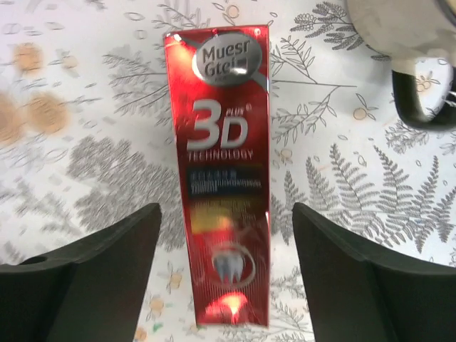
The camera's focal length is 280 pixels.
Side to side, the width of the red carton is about 2 in.
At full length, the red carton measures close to 8 in.
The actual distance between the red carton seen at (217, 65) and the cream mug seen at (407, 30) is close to 3 in.
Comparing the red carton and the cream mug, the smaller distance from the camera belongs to the cream mug.
